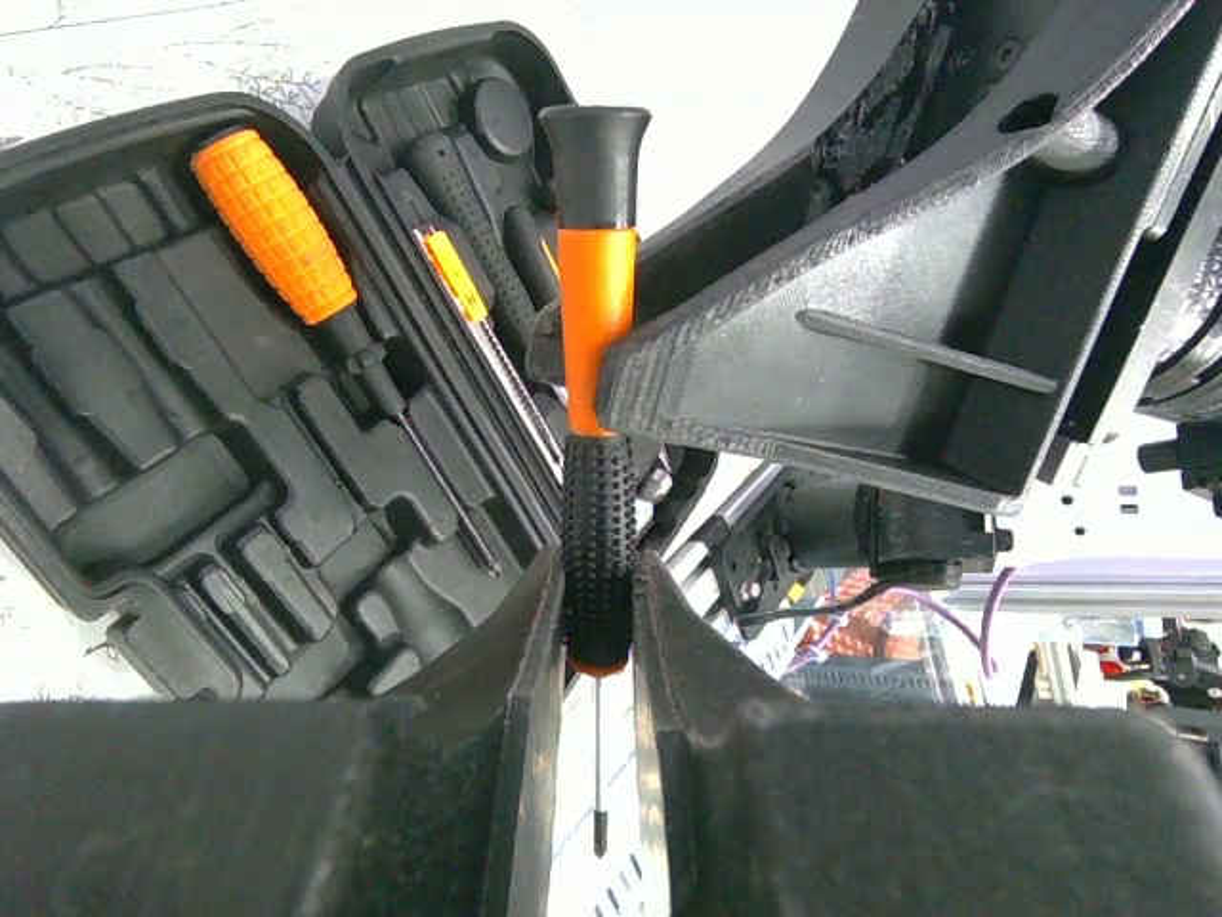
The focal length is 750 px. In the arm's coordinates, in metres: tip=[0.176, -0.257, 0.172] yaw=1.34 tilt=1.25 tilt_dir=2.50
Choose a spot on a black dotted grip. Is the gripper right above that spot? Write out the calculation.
Black dotted grip: at (600, 516)
Where the gripper would land: (273, 577)
Offset right in the image ≈ -0.021 m (measured in the arm's xy plane; from this camera angle, the point appears right of the landing spot)
Offset up in the image ≈ 0.005 m
Image right, in the arm's axes = (cos(yaw), sin(yaw)) = (cos(1.34), sin(1.34)) = (0.229, 0.973)
Image up, in the arm's axes = (-sin(yaw), cos(yaw)) = (-0.973, 0.229)
Move = offset right · image right + offset up · image up = -0.021 · (0.229, 0.973) + 0.005 · (-0.973, 0.229) = (-0.010, -0.019) m
New position = tip + move = (0.176, -0.257) + (-0.010, -0.019) = (0.166, -0.276) m
Length of the move = √((-0.010)² + (-0.019)²) = 0.021 m
Lined up (within 0.02 m)? 0.021 ≥ 0.02, so no
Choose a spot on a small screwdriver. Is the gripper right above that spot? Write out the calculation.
Small screwdriver: at (249, 182)
Where the gripper would land: (273, 577)
Offset right in the image ≈ -0.022 m
Offset up in the image ≈ 0.123 m
Image right, in the arm's axes = (cos(yaw), sin(yaw)) = (cos(1.34), sin(1.34)) = (0.229, 0.973)
Image up, in the arm's axes = (-sin(yaw), cos(yaw)) = (-0.973, 0.229)
Move = offset right · image right + offset up · image up = -0.022 · (0.229, 0.973) + 0.123 · (-0.973, 0.229) = (-0.125, 0.007) m
New position = tip + move = (0.176, -0.257) + (-0.125, 0.007) = (0.051, -0.250) m
Length of the move = √((-0.125)² + 0.007²) = 0.125 m
Lined up (within 0.02 m)? 0.125 ≥ 0.02, so no
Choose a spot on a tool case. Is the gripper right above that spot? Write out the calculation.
Tool case: at (205, 488)
Where the gripper would land: (273, 577)
Offset right in the image ≈ -0.018 m
Offset up in the image ≈ 0.028 m
Image right, in the arm's axes = (cos(yaw), sin(yaw)) = (cos(1.34), sin(1.34)) = (0.229, 0.973)
Image up, in the arm's axes = (-sin(yaw), cos(yaw)) = (-0.973, 0.229)
Move = offset right · image right + offset up · image up = -0.018 · (0.229, 0.973) + 0.028 · (-0.973, 0.229) = (-0.031, -0.011) m
New position = tip + move = (0.176, -0.257) + (-0.031, -0.011) = (0.145, -0.268) m
Length of the move = √((-0.031)² + (-0.011)²) = 0.033 m
Lined up (within 0.02 m)? 0.033 ≥ 0.02, so no
